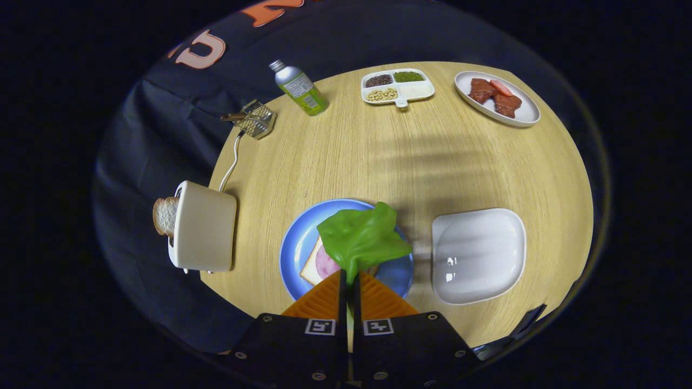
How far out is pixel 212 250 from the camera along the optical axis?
0.301 m

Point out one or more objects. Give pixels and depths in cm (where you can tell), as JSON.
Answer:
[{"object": "bottle", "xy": [300, 89], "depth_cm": 29.5}, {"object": "blue plate", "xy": [295, 246], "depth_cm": 27.7}, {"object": "wooden table", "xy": [378, 156], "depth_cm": 28.6}, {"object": "bread slice", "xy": [311, 268], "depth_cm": 23.7}, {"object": "small wire rack", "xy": [255, 119]}, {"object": "white tray", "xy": [478, 255], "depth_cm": 17.8}]

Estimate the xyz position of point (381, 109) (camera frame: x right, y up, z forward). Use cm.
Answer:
(6.3, 21.6, 31.4)

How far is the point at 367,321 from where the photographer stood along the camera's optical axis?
6.6 centimetres

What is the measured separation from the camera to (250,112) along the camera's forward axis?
1.298ft

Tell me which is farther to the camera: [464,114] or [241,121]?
[241,121]

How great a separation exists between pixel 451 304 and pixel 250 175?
0.539 metres

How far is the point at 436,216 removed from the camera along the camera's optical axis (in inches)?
8.89

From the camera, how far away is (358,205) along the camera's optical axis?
24.2cm

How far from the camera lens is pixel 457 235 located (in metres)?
0.198

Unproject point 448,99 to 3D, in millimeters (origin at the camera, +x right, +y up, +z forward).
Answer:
(198, 237, 261)

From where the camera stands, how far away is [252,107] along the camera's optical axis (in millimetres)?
400

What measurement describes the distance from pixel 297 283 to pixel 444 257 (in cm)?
22.7

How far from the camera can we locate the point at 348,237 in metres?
0.148

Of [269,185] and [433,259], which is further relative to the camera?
[269,185]

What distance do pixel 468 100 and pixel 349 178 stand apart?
29.2 centimetres

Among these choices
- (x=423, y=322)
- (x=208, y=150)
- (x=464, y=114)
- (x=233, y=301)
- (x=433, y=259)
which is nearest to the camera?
(x=423, y=322)

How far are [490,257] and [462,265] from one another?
0.042m
